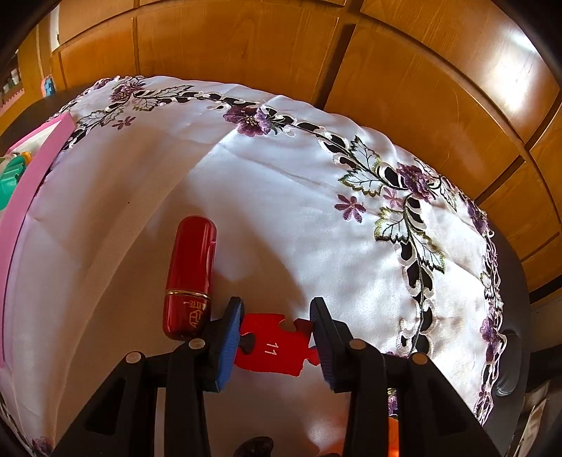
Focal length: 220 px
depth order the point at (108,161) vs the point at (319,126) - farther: the point at (319,126)
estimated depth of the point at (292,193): 16.9 cm
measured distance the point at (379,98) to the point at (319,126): 13.7 cm
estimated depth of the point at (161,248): 12.6 cm
